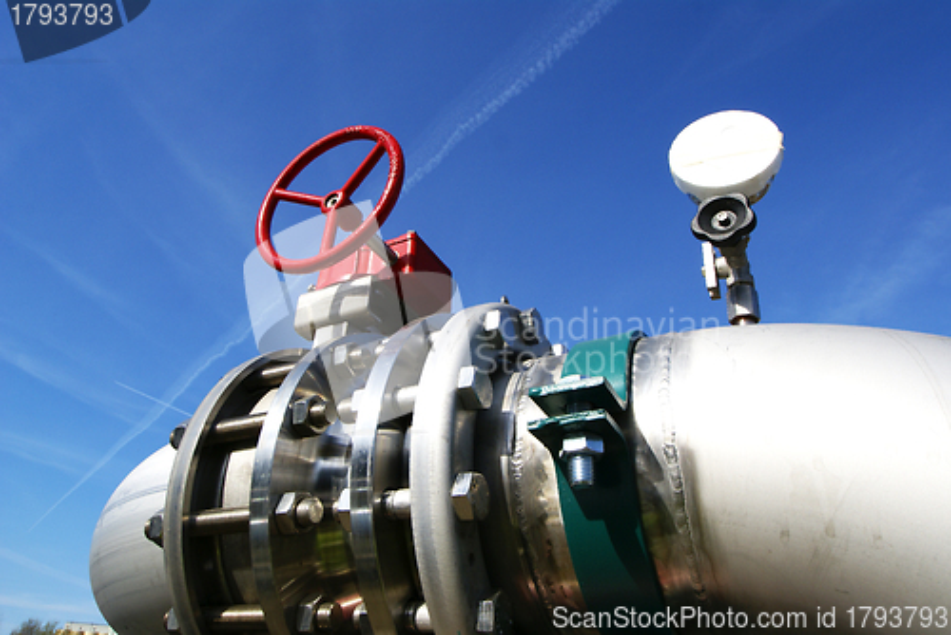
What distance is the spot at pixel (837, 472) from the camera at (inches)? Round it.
19 in.
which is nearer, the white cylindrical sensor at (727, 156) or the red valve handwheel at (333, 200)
The white cylindrical sensor.
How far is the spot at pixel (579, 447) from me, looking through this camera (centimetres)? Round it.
50 cm.
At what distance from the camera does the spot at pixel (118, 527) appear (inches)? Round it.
29 in.
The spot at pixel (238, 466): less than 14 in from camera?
No.
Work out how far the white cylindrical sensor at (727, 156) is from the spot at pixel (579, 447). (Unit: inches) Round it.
16 in.
